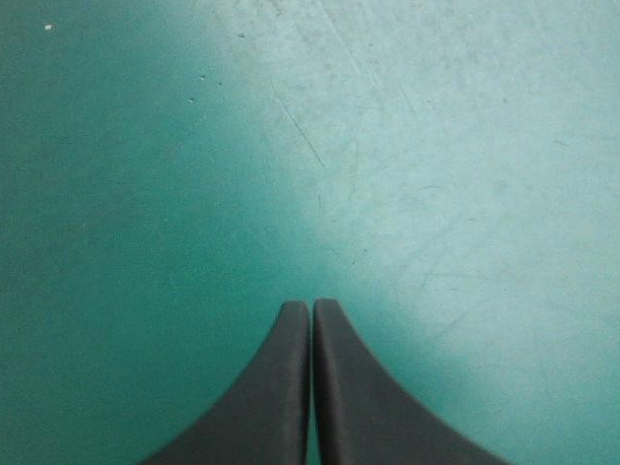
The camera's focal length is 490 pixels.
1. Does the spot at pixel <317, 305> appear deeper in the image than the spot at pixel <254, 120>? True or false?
false
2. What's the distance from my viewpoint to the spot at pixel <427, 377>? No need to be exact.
0.21 metres
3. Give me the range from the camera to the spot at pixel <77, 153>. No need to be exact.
0.25 metres
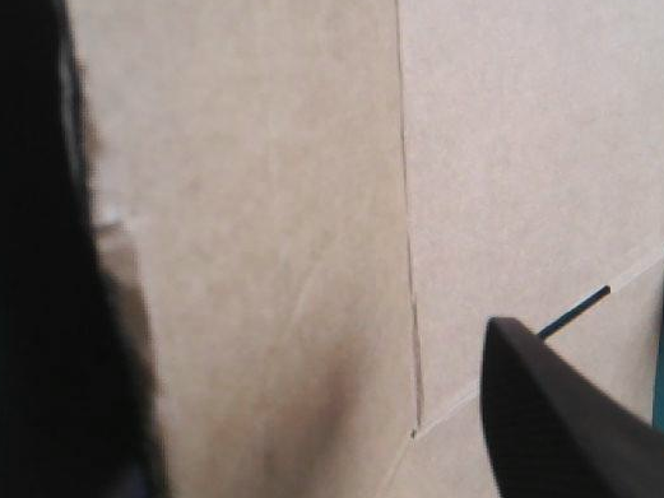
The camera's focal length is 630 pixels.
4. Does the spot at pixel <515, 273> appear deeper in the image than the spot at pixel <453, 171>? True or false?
true
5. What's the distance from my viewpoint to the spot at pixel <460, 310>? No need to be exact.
0.19 metres
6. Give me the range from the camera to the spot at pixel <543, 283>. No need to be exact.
0.22 metres
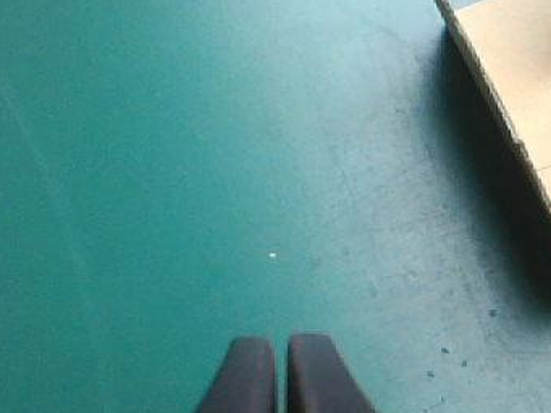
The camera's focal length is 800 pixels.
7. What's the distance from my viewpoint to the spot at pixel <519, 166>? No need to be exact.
0.40 metres
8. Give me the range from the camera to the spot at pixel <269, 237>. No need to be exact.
0.41 metres
